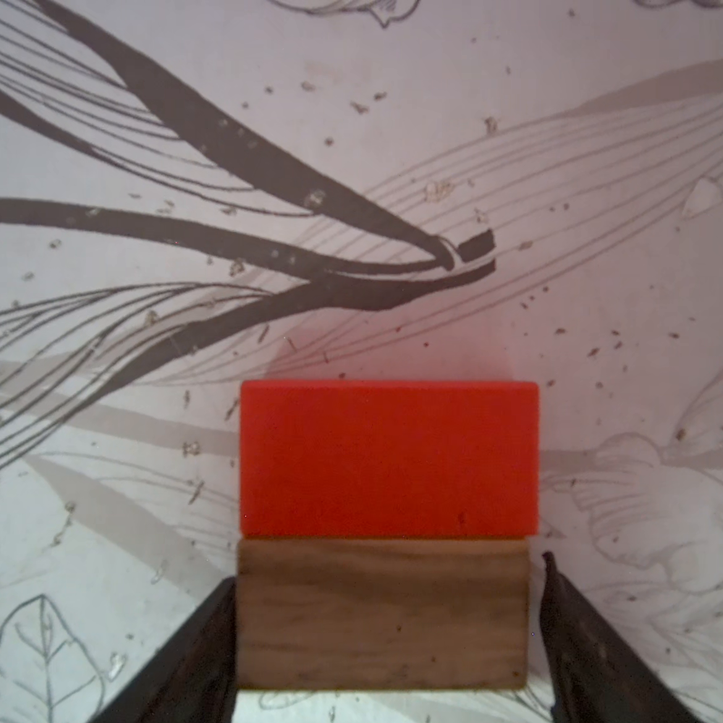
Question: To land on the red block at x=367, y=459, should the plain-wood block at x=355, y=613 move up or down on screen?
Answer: Up.

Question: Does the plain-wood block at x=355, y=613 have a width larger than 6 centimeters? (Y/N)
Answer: N.

